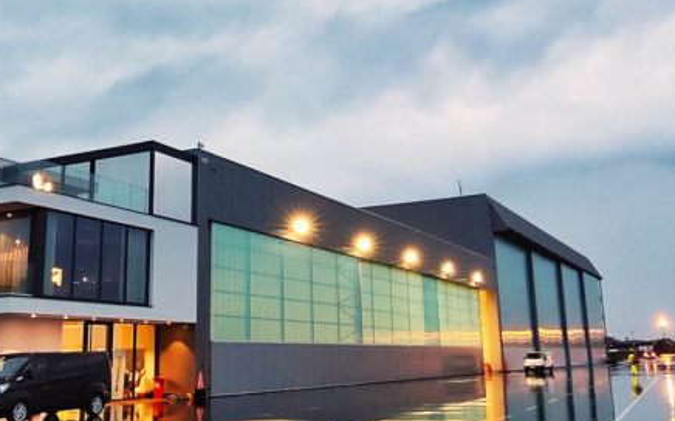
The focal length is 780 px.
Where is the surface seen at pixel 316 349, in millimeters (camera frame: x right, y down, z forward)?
(-1189, 7158, 41357)

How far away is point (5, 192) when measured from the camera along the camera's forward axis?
26352mm

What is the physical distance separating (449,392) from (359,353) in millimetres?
9682

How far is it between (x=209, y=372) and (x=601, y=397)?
15643 millimetres

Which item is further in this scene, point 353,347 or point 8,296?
point 353,347

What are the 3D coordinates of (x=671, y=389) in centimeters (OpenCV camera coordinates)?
(1367, 728, 3377)

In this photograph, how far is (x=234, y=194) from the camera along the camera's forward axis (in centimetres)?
3613

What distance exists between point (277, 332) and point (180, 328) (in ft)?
20.0

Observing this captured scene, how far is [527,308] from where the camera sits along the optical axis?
232ft

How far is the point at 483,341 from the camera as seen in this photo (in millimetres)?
65166

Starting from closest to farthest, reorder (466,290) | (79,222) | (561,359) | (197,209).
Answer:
(79,222), (197,209), (466,290), (561,359)

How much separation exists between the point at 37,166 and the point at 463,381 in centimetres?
3143

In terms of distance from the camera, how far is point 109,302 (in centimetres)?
2946

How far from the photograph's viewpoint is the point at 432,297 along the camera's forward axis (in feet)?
185

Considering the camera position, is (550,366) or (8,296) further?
(550,366)

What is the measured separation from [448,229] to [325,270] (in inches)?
868

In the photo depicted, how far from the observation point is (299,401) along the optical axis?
31.3 metres

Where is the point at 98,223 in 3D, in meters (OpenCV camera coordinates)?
(-9.29, 0.51, 29.70)

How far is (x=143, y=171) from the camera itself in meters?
32.6

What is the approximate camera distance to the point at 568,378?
52248 millimetres

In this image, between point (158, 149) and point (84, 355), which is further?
point (158, 149)

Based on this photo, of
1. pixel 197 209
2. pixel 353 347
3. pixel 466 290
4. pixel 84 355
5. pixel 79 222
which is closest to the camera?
pixel 84 355

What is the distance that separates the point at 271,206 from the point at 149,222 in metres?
8.39
